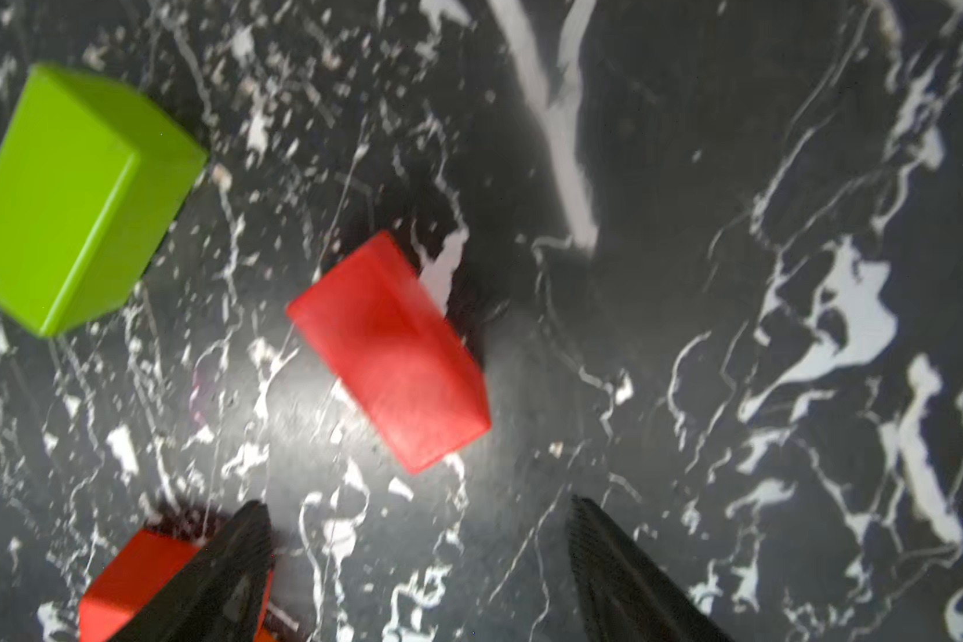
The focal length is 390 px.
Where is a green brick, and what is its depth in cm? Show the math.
Pixel: (95, 171)
Edge pixels: (6, 311), (133, 89)
Span in the image = sqrt((133 - 6)**2 + (311 - 89)**2) = 256 px
Real span ~ 6.7 cm
Distance from the camera = focal length * real span / span in the image = 390 * 6.7 / 256 = 10.2 cm
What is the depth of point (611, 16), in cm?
10.3
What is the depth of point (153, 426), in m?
0.152
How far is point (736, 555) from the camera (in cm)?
14.7
